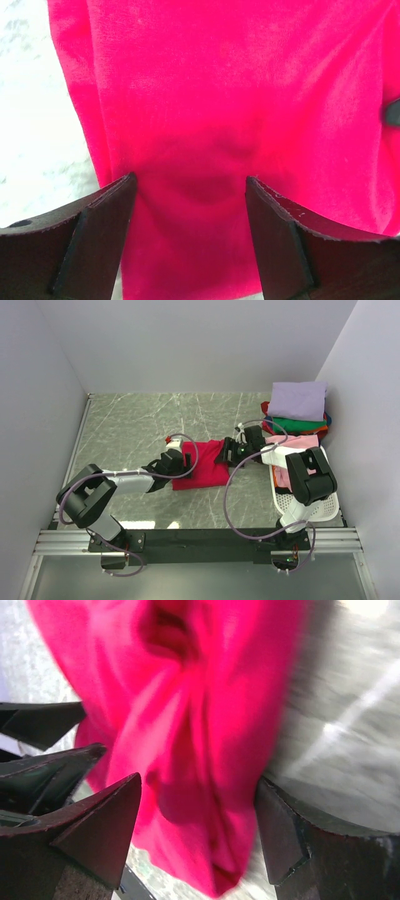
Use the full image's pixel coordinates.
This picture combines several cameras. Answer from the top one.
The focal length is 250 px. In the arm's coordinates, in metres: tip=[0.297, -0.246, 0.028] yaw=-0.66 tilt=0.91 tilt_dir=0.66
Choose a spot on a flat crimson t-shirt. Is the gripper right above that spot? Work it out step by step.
Flat crimson t-shirt: at (219, 75)
Where the gripper would land: (189, 180)
Offset right in the picture ~ 0.016 m
Offset up in the picture ~ 0.063 m
Picture right, in the arm's axes = (cos(yaw), sin(yaw)) = (cos(-0.66), sin(-0.66)) = (0.790, -0.613)
Picture up, in the arm's axes = (-sin(yaw), cos(yaw)) = (0.613, 0.790)
Move = offset right * picture right + offset up * picture up = 0.016 * (0.790, -0.613) + 0.063 * (0.613, 0.790) = (0.051, 0.040) m
Goal = tip + move = (0.297, -0.246) + (0.051, 0.040) = (0.348, -0.206) m
Distance to move = sqrt(0.051**2 + 0.040**2) = 0.065 m
Lined up (within 0.02 m)? 0.065 >= 0.02, so no
